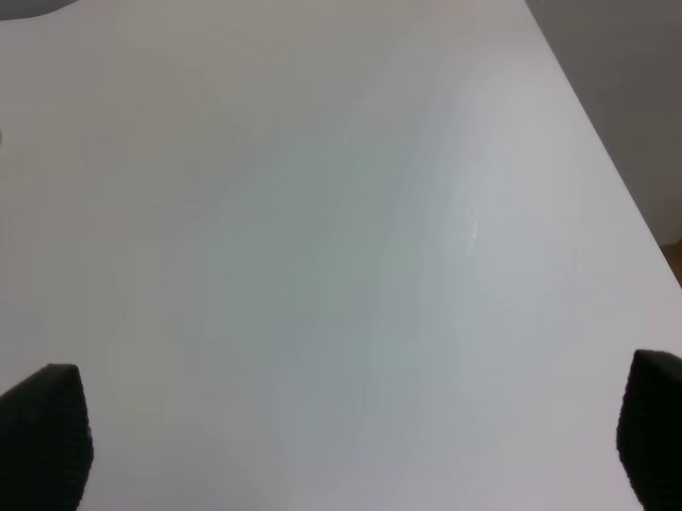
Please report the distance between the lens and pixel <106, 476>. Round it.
13 in
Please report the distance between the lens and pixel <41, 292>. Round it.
16 in
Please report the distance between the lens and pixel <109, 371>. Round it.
14 in
